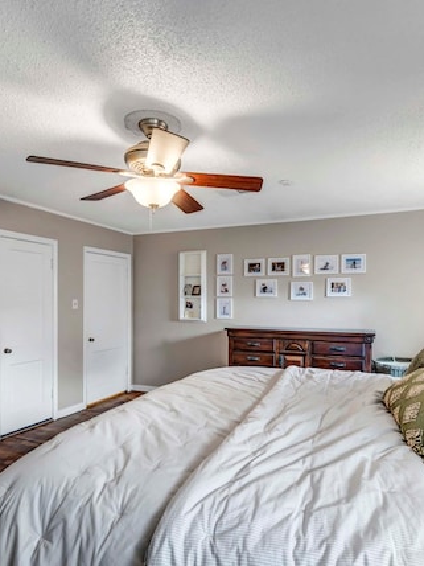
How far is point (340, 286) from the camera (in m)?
4.199
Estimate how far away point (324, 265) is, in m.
4.262
